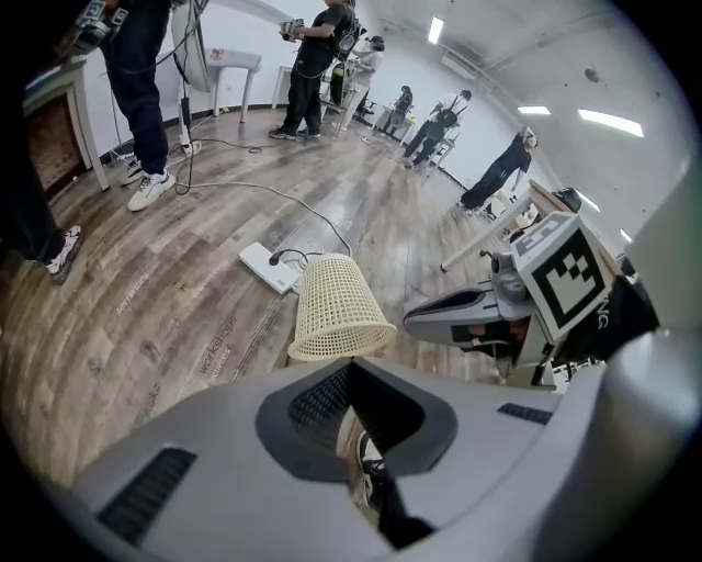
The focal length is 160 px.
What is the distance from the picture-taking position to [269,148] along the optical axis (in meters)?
1.04

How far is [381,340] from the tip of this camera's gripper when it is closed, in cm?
39.7

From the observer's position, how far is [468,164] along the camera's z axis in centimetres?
379.6

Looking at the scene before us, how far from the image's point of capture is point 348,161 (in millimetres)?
1448

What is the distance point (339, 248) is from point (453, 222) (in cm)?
178.5

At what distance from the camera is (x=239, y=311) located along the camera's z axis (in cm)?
45.5

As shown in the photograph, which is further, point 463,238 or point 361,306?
point 463,238

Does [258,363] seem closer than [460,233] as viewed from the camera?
Yes

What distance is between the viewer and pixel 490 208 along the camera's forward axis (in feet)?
13.30

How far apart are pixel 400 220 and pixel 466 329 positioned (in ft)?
3.89

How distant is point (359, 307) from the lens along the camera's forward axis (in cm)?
35.8

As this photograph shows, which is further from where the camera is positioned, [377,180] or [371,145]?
[371,145]

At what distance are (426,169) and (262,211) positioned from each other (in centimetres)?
395.5

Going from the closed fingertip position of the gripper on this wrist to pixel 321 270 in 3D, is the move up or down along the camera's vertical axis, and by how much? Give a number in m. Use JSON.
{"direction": "up", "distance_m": 0.071}

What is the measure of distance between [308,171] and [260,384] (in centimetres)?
129.7

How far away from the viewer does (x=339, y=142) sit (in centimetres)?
177.6

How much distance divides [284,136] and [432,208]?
1.74 meters

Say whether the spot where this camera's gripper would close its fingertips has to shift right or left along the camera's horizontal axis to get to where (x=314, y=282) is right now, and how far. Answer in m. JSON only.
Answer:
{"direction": "left", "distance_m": 0.099}

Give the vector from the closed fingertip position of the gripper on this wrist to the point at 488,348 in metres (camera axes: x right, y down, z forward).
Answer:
(0.133, 0.019, 0.020)

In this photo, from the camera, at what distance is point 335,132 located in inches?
80.20

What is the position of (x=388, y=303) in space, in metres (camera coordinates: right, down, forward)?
(0.171, 0.115, 0.703)

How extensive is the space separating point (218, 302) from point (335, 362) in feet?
1.74

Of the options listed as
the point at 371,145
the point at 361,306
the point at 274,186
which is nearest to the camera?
the point at 361,306

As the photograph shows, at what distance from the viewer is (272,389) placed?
0.06 m

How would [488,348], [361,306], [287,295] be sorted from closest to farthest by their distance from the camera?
[488,348]
[361,306]
[287,295]

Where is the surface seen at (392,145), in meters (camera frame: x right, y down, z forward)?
(1.016, -3.158, 3.257)

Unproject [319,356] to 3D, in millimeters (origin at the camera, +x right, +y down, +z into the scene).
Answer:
(-87, 230, 448)
